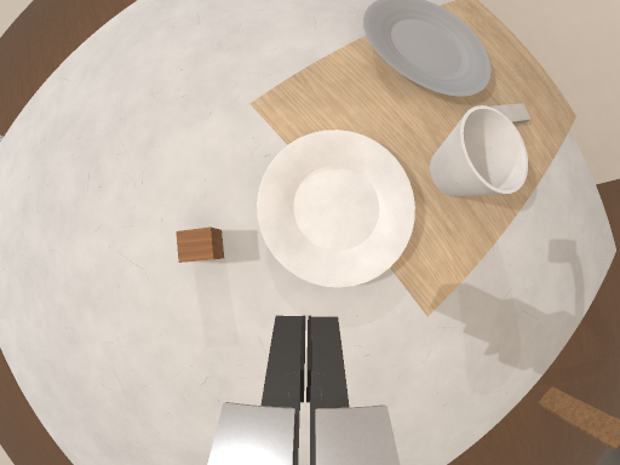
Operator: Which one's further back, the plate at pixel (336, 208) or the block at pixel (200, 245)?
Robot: the plate
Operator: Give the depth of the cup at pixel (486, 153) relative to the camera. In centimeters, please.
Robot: 21.8 centimeters
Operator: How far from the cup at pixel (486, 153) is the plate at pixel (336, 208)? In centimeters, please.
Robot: 16.3 centimeters
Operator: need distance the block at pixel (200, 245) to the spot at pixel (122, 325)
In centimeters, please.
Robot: 14.6 centimeters
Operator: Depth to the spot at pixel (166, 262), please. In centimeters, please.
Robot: 23.6 centimeters
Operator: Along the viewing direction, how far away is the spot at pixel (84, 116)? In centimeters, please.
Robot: 24.3 centimeters
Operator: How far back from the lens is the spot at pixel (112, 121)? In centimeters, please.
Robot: 24.3 centimeters
